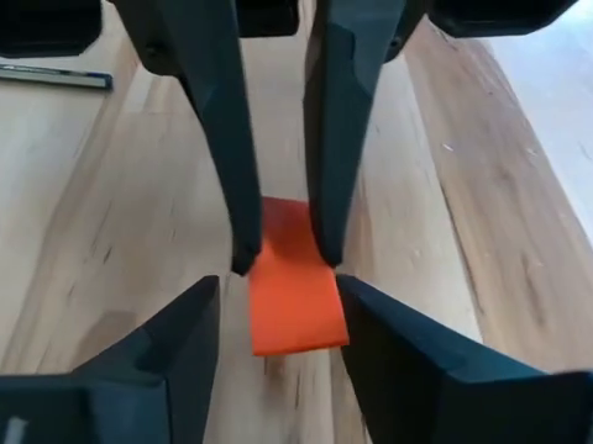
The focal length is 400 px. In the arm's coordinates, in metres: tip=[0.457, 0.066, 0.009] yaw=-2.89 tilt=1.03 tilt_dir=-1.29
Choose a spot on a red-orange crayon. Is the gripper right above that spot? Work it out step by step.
Red-orange crayon: at (298, 294)
Going straight down, the gripper lands at: (282, 290)
Error right in the image ~ 0.003 m
Error up in the image ~ -0.010 m
Image right, in the arm's axes = (cos(yaw), sin(yaw)) = (cos(-2.89), sin(-2.89)) = (-0.969, -0.249)
Image up, in the arm's axes = (-sin(yaw), cos(yaw)) = (0.249, -0.969)
Move = error right * image right + error up * image up = 0.003 * (-0.969, -0.249) + (-0.010) * (0.249, -0.969) = (-0.005, 0.009) m
New position = tip + move = (0.457, 0.066) + (-0.005, 0.009) = (0.452, 0.075) m
Distance to move = sqrt((-0.005)**2 + 0.009**2) = 0.010 m
Lined up (within 0.02 m)? 0.010 < 0.02, so yes
